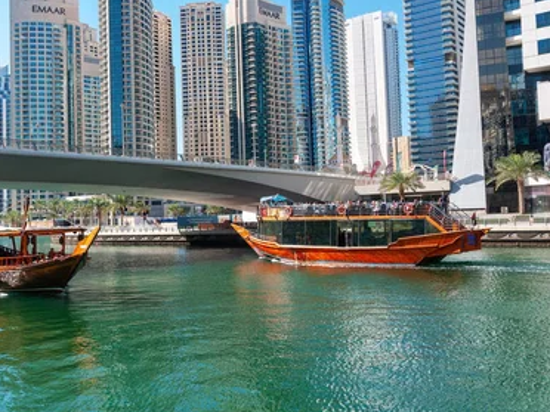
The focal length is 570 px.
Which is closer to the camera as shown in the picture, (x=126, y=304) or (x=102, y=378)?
(x=102, y=378)

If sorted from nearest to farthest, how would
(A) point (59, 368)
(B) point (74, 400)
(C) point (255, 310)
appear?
1. (B) point (74, 400)
2. (A) point (59, 368)
3. (C) point (255, 310)

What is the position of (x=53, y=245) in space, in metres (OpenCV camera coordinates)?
(-28.75, 5.24, 71.28)

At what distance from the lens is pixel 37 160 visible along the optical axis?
4098 cm

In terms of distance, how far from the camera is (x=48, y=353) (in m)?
15.5

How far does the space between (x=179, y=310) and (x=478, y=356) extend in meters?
10.9

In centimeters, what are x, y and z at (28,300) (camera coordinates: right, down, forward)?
(-1117, 431, 2486)

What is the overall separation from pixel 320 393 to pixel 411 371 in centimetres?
266

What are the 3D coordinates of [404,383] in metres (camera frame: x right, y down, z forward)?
(2.79, 3.88, 12.94)

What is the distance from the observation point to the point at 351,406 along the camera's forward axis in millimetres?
11541

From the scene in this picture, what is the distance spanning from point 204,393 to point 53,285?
56.2 feet

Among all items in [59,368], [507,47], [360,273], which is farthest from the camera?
[507,47]

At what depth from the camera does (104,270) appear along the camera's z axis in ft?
127

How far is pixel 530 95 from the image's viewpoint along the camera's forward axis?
61.7 m

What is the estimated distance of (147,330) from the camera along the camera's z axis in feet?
59.9

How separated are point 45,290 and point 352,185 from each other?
4960 centimetres

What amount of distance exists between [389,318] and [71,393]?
11.2 meters

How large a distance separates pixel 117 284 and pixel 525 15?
5149cm

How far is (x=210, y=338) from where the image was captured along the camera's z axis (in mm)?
16952

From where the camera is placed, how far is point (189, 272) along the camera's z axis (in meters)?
35.7

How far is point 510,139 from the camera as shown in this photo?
6213 cm

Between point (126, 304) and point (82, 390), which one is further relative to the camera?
point (126, 304)
